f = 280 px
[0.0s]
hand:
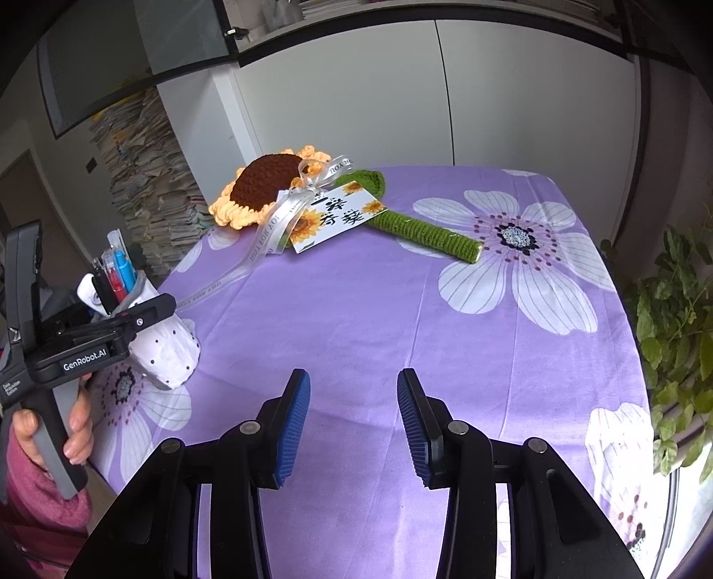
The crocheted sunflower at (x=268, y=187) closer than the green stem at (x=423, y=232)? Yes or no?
no

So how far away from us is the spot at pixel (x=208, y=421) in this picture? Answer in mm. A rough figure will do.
187 mm

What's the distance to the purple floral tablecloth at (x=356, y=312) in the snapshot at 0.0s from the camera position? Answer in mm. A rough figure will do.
234 mm

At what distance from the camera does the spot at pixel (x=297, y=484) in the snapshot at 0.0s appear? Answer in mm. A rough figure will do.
145 mm

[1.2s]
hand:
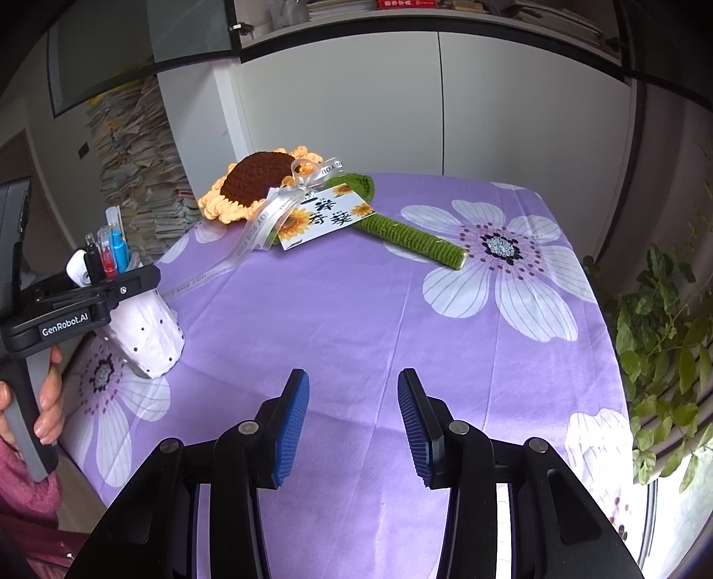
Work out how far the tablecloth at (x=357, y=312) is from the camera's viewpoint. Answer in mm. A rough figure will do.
233 mm

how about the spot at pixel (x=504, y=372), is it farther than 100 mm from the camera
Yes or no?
yes

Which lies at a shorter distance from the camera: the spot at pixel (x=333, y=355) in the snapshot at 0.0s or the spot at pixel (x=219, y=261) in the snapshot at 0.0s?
the spot at pixel (x=333, y=355) in the snapshot at 0.0s

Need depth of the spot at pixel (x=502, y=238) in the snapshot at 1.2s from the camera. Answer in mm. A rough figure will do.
283 mm

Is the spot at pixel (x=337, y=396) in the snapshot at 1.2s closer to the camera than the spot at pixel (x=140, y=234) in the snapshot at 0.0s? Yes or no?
yes

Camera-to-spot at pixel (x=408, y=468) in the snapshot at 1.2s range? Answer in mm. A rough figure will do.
140 mm

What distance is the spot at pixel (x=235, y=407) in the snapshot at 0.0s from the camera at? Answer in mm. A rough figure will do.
192 mm

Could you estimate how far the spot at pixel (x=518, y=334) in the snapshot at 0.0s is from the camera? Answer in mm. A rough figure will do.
184 mm

